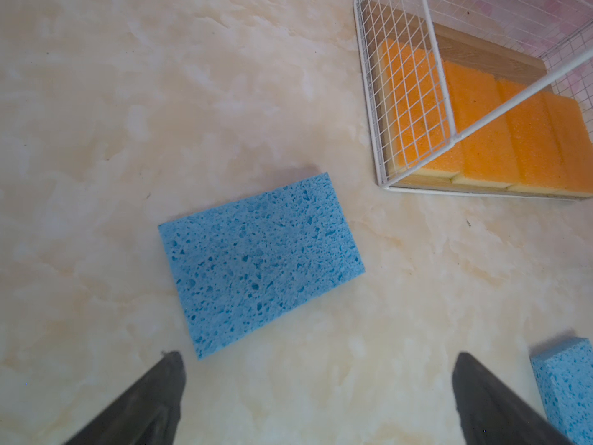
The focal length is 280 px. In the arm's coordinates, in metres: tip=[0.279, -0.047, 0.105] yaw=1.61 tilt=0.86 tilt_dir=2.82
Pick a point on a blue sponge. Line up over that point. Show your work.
Blue sponge: at (260, 262)
Going straight down, the gripper lands at: (255, 341)
Error right in the picture ~ -0.003 m
Error up in the picture ~ 0.045 m
Picture right, in the arm's axes = (cos(yaw), sin(yaw)) = (cos(1.61), sin(1.61)) = (-0.039, 0.999)
Picture up, in the arm's axes = (-sin(yaw), cos(yaw)) = (-0.999, -0.039)
Move = error right * picture right + error up * picture up = -0.003 * (-0.039, 0.999) + 0.045 * (-0.999, -0.039) = (-0.045, -0.005) m
Goal = tip + move = (0.279, -0.047) + (-0.045, -0.005) = (0.234, -0.052) m
Distance to move = sqrt((-0.045)**2 + (-0.005)**2) = 0.045 m
Lined up already (within 0.02 m)? 0.045 >= 0.02, so no
